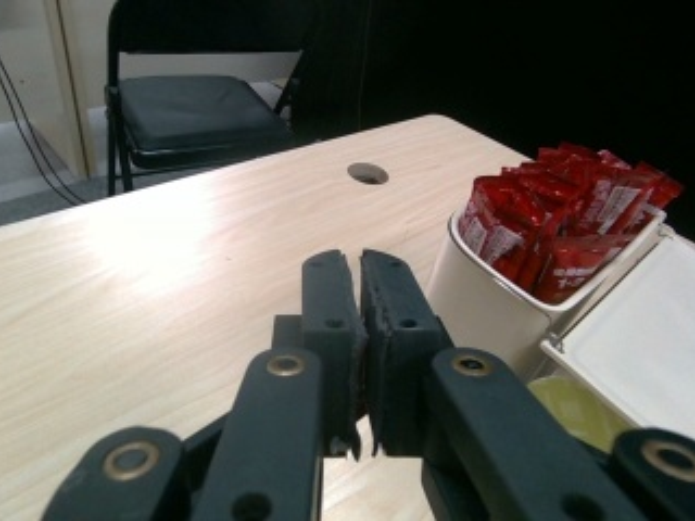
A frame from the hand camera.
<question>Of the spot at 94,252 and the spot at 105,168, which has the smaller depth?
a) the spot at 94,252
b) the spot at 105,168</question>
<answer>a)</answer>
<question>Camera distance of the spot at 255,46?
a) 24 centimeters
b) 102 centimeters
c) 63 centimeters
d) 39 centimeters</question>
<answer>b)</answer>
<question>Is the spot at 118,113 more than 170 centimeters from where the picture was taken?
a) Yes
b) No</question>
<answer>b)</answer>
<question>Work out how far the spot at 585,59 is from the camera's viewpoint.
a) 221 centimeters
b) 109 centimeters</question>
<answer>b)</answer>
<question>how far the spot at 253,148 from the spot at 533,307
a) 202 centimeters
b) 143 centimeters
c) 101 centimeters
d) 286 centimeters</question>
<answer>c)</answer>
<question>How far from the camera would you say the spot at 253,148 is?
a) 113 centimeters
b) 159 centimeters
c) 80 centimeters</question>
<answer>a)</answer>
